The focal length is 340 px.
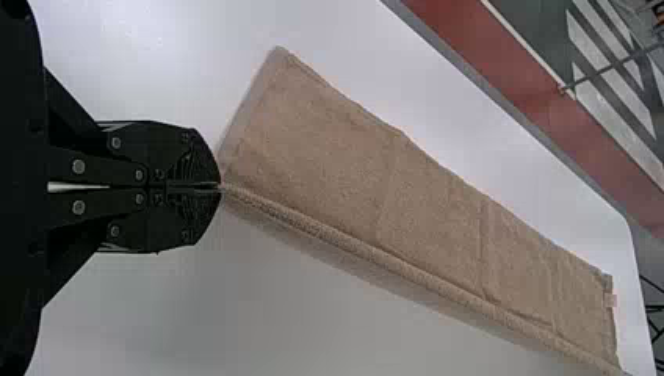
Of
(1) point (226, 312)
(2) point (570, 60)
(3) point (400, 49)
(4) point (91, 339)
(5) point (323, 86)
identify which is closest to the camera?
(4) point (91, 339)

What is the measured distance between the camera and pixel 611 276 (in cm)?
68.8

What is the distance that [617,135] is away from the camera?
371.4cm

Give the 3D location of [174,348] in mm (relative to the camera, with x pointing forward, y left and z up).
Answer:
(264, 124, -127)

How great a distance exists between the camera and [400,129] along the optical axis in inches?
19.07

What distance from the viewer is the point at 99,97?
286mm

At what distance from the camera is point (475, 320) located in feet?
1.496

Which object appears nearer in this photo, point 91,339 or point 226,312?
point 91,339

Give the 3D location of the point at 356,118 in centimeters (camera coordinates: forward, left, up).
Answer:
(43.7, -3.1, 8.8)

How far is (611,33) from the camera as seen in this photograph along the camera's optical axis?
486.3 cm

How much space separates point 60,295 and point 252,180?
0.172m

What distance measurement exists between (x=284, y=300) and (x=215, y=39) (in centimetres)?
28.1

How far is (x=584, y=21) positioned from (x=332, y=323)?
5.646 metres

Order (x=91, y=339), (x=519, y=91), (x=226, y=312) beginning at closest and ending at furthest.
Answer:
(x=91, y=339) → (x=226, y=312) → (x=519, y=91)

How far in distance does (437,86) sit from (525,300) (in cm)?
36.7

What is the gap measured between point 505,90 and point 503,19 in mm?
850

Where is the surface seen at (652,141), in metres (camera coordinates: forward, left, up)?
(4.352, -4.146, 0.581)

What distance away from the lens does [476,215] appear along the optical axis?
515mm

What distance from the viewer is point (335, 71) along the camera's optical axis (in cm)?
44.8

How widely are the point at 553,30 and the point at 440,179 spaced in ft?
13.691

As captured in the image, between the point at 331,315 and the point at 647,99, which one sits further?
the point at 647,99

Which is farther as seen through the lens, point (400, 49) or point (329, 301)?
point (400, 49)

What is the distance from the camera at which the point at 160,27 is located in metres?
0.333
